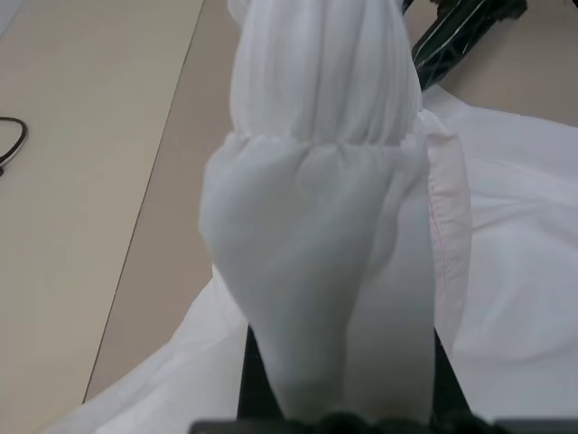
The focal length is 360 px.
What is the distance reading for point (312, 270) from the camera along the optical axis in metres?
0.073

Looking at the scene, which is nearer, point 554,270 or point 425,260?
point 425,260

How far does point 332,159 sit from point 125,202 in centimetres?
27.9

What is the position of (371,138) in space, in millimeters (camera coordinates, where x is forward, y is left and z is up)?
(79, -19, 17)

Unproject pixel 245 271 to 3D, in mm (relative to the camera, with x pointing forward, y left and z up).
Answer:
(75, 9, -11)

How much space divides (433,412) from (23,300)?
33.6 centimetres

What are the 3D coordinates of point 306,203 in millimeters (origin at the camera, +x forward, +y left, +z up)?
(75, -4, 3)

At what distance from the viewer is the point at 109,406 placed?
222 mm

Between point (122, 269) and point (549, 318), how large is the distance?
28.1 centimetres

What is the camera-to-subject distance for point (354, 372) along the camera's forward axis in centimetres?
7.3

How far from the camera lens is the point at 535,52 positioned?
0.274 metres

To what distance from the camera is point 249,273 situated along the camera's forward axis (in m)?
0.075

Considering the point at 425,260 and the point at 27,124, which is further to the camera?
the point at 27,124

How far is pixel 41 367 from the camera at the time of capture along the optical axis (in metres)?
0.255

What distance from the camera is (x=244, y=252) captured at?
75mm

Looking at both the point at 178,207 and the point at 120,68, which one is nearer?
the point at 178,207

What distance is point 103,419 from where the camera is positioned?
0.219 meters

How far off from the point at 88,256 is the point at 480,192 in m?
0.298

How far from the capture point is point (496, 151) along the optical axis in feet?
0.750

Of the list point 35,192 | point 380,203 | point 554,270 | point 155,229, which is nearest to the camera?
point 380,203

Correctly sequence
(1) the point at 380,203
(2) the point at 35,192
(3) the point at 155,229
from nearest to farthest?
(1) the point at 380,203 < (3) the point at 155,229 < (2) the point at 35,192

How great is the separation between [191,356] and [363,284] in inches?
6.98

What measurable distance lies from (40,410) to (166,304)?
10.8 cm
